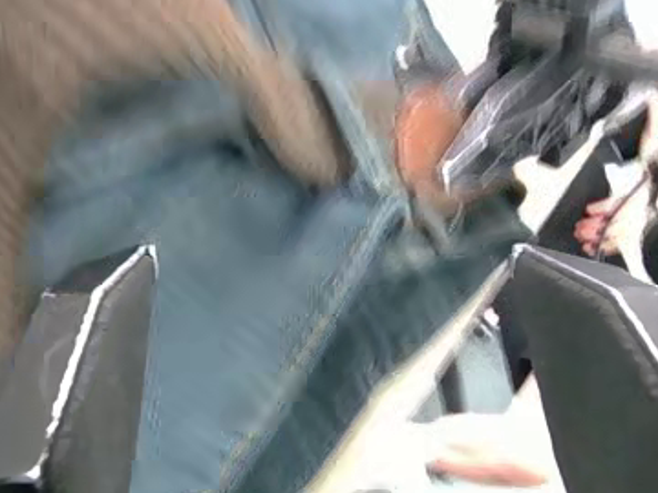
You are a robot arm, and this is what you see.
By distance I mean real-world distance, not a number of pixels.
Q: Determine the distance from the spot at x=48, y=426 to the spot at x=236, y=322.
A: 173 mm
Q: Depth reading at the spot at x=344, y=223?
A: 287 mm
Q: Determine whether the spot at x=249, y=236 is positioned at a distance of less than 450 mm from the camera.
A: Yes
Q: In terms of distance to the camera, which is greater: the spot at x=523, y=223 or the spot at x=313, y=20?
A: The spot at x=523, y=223
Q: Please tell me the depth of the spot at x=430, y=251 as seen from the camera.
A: 338 mm
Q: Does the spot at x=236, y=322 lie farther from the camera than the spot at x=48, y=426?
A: Yes
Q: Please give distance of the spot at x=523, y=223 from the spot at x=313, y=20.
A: 156 mm
